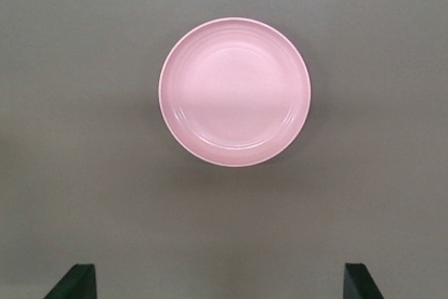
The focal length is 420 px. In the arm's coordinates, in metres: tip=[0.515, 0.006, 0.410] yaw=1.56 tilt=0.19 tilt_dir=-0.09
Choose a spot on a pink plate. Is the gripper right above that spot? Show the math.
Pink plate: pixel (234, 90)
Going straight down, the gripper lands at: (244, 76)
Gap right in the picture: about -0.014 m
Gap up in the picture: about -0.019 m
Picture right, in the arm's axes = (cos(yaw), sin(yaw)) = (cos(1.56), sin(1.56)) = (0.011, 1.000)
Picture up, in the arm's axes = (-sin(yaw), cos(yaw)) = (-1.000, 0.011)
Move = gap right * picture right + gap up * picture up = -0.014 * (0.011, 1.000) + (-0.019) * (-1.000, 0.011) = (0.019, -0.014) m
Target = tip + move = (0.515, 0.006) + (0.019, -0.014) = (0.534, -0.008) m
Distance to move = sqrt(0.019^2 + (-0.014)^2) = 0.024 m
Lined up (within 0.02 m)? 0.024 >= 0.02, so no
